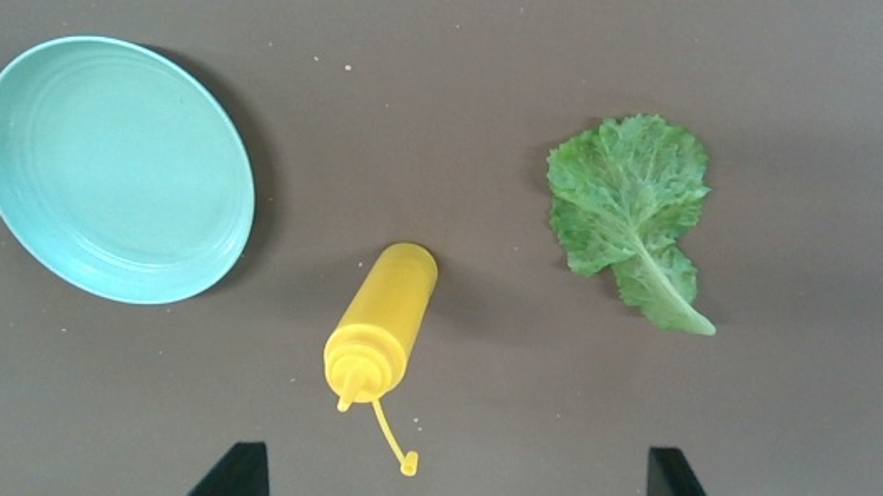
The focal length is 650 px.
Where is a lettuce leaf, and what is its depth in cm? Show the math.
Position in the image: (631, 212)
Endpoints: (626, 118), (632, 308)
Size in the image = √((632 - 626)² + (308 - 118)²) = 190 px
Real size ≈ 14.0 cm
Distance from the camera = focal length · real size / size in the image = 650 · 14.0 / 190 = 47.9 cm
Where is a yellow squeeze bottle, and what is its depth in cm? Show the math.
Position in the image: (383, 326)
Endpoints: (324, 350), (409, 359)
Size in the image = √((409 - 324)² + (359 - 350)²) = 85 px
Real size ≈ 4.9 cm
Distance from the camera = focal length · real size / size in the image = 650 · 4.9 / 85 = 37.5 cm
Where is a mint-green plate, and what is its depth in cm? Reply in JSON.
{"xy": [116, 169], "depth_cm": 47.9}
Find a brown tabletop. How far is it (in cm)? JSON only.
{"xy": [837, 24], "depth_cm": 42.1}
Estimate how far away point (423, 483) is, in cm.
57.3
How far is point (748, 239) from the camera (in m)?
0.48
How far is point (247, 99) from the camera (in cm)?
46.0
